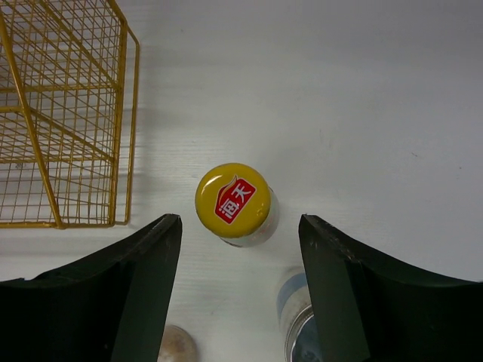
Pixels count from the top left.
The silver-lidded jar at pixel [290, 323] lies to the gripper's right.
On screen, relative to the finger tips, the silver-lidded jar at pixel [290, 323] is lower.
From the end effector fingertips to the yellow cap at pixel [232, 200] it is 3 centimetres.
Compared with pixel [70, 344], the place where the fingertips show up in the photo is higher.
